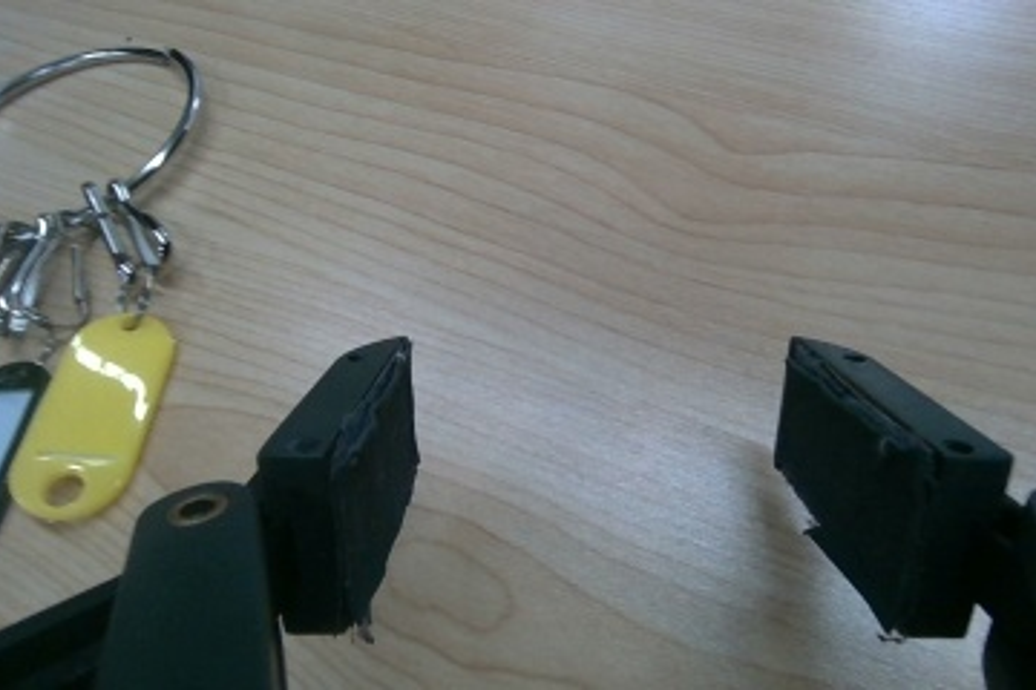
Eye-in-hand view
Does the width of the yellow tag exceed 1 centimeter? Yep.
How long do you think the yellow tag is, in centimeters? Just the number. 4.6
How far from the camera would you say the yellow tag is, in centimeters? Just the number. 12.9
